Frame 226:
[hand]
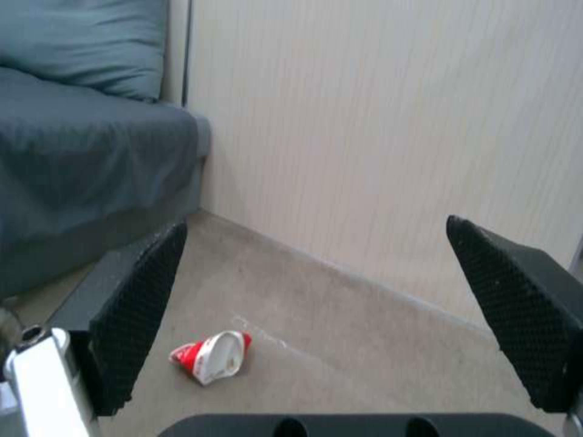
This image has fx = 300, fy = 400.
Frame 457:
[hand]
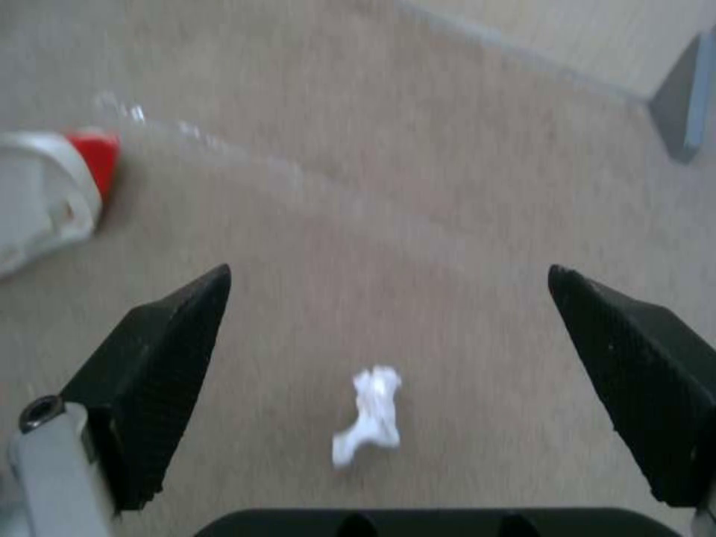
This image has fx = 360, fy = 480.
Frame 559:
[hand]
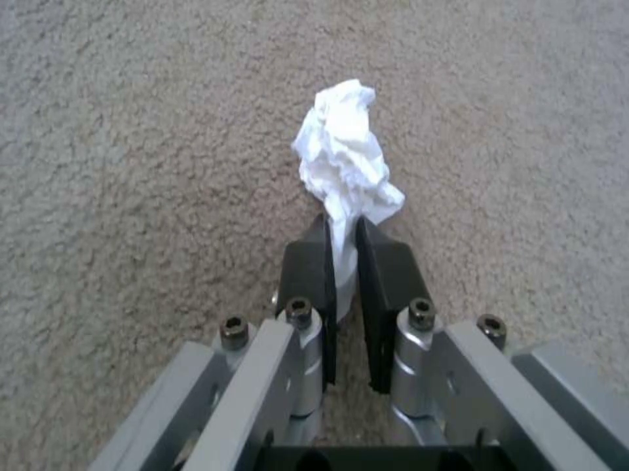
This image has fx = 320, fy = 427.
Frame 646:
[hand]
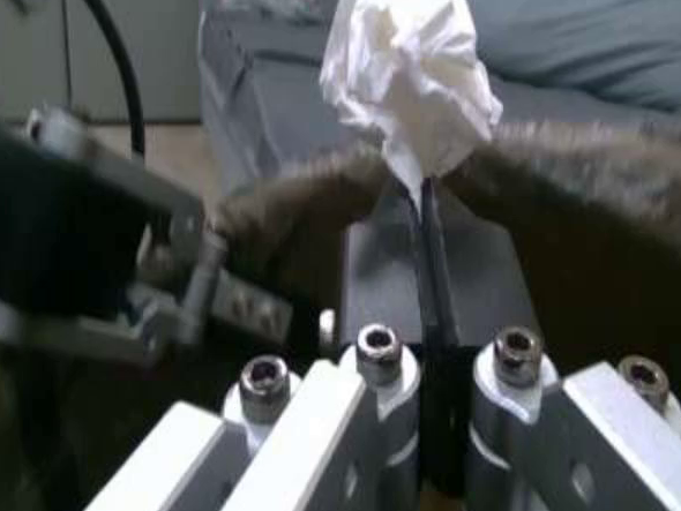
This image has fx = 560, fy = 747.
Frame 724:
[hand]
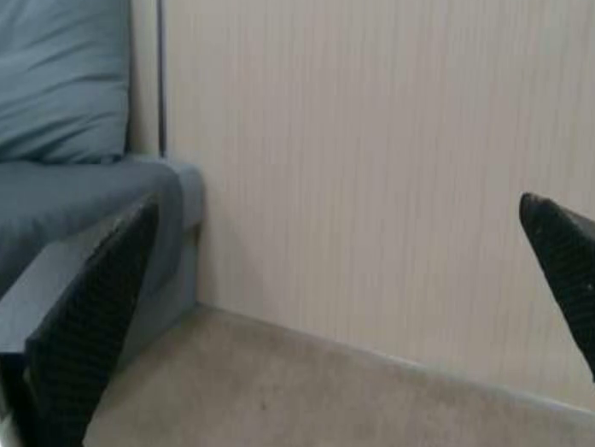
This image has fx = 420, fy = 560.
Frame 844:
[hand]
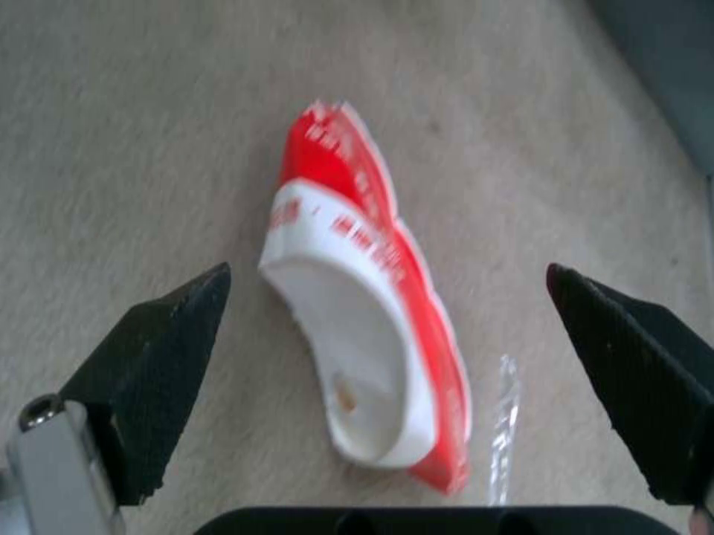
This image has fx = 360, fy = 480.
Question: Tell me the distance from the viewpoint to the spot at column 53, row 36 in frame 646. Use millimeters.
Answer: 1575 mm

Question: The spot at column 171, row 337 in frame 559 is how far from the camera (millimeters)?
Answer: 102 mm

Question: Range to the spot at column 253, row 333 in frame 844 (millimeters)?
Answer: 178 mm

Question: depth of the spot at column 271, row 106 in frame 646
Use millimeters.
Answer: 687 mm

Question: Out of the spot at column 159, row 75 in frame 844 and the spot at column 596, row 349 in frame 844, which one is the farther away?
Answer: the spot at column 159, row 75 in frame 844

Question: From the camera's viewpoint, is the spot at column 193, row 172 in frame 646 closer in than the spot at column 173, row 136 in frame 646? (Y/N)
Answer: Y

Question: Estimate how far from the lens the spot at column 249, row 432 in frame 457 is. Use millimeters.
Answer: 312 mm

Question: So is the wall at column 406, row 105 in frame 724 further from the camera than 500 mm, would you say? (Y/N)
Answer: Y

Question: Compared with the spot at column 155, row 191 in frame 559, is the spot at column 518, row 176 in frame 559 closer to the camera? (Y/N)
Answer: N

